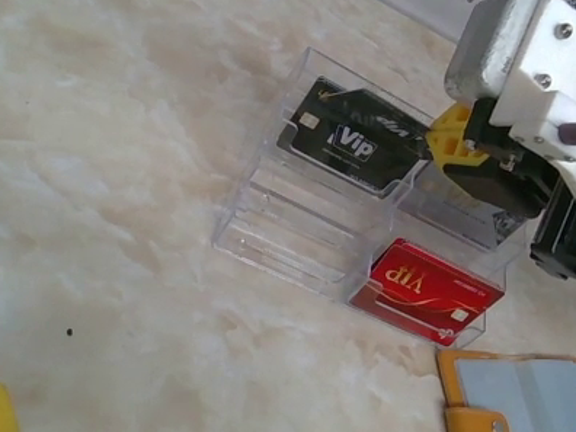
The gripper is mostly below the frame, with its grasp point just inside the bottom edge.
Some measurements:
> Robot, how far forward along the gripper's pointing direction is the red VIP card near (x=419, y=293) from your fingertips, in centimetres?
25.6 centimetres
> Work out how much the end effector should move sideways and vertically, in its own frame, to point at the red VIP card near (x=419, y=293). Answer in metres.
right: 0.082 metres; down: 0.151 metres
